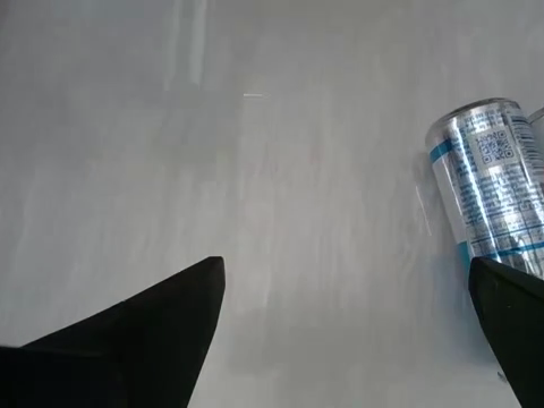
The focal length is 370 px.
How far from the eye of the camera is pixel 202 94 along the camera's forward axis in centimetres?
25.2

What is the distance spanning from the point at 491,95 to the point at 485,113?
77 millimetres

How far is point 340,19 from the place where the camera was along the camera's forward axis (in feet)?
0.848

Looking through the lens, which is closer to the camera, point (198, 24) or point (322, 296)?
point (322, 296)

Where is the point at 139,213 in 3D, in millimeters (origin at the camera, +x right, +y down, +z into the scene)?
(-80, 6, 233)

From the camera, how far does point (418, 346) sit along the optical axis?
194 millimetres

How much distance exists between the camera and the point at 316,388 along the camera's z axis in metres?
0.194

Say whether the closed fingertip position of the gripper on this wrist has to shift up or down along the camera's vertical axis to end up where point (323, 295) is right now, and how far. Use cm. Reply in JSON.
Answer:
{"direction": "down", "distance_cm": 3.2}

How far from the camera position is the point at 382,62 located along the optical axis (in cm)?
24.5

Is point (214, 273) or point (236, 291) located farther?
point (236, 291)

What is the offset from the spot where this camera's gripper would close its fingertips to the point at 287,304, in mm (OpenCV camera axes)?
(-13, 37, 101)

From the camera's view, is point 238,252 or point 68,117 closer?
point 238,252

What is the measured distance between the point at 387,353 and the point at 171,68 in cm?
22.8

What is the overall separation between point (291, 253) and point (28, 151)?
0.183 meters

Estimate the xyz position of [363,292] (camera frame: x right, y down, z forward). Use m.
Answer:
(0.053, 0.051, 0.205)

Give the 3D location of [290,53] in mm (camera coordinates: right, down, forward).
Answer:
(14, -104, 254)

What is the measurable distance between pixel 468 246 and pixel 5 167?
28.2cm

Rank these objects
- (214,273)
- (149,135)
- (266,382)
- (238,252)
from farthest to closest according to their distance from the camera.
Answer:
(149,135) → (238,252) → (266,382) → (214,273)

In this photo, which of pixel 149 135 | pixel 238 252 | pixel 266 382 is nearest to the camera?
pixel 266 382

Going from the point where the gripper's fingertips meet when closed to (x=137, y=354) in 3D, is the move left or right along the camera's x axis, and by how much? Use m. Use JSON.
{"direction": "left", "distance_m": 0.045}

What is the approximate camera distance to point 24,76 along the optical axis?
10.60 inches

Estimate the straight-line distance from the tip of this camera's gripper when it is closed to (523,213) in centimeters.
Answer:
10.9

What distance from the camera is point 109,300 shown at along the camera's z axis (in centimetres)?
22.0

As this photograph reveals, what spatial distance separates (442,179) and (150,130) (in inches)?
7.21

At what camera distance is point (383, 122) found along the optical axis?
0.233 metres

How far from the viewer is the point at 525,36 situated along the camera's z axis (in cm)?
24.0

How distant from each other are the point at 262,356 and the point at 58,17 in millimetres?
275
